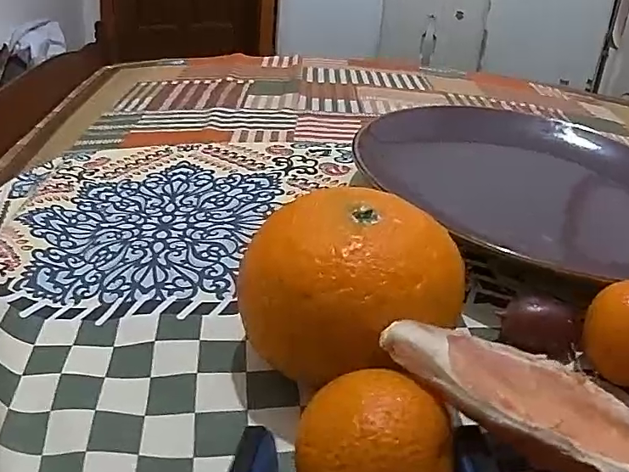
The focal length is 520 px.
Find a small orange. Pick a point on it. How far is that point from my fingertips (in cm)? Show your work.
Where the fingertips would meet: pixel (364, 444), depth: about 13.1 cm
Small orange: pixel (375, 454), depth: about 9.8 cm
Forward = object depth - fingertip depth = 9.8 - 13.1 = -3.3 cm
Right of the fingertips: about 0.2 cm
Down from the fingertips: about -0.7 cm
Straight-line distance = sqrt(forward^2 + right^2 + down^2) = sqrt((-3.3)^2 + 0.2^2 + (-0.7)^2) = 3.4 cm
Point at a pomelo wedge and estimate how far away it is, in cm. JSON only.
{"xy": [586, 433], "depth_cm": 10.3}
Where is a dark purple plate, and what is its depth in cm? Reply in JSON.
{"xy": [535, 187], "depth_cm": 26.0}
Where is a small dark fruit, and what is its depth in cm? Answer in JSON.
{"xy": [539, 323], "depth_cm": 16.5}
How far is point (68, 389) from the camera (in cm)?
13.8
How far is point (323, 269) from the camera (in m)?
0.123
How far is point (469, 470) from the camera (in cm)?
9.6
